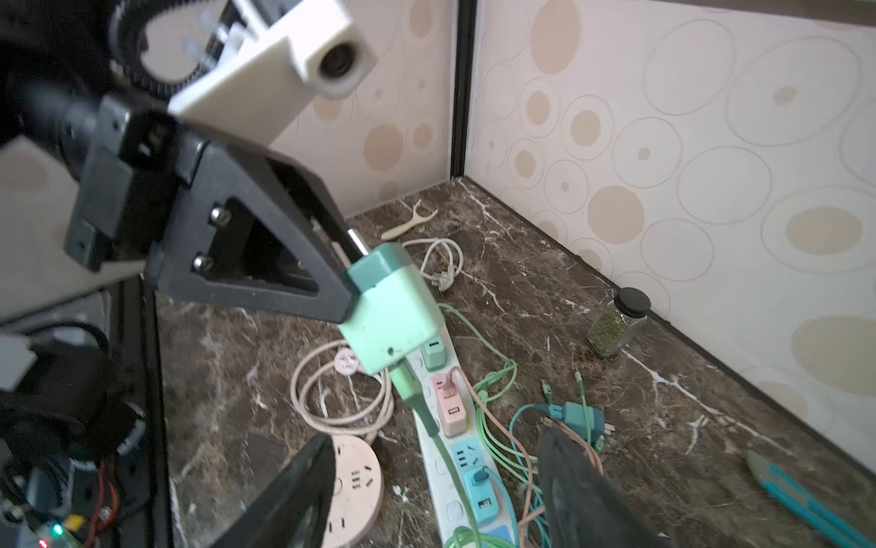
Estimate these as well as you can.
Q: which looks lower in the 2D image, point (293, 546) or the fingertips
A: point (293, 546)
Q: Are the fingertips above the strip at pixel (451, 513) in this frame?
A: yes
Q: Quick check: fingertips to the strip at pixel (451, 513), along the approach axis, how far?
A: 12 centimetres
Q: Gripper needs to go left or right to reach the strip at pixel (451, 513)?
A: right
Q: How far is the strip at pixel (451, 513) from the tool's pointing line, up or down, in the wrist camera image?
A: down by 27 centimetres
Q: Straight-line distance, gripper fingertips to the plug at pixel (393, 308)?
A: 6 centimetres
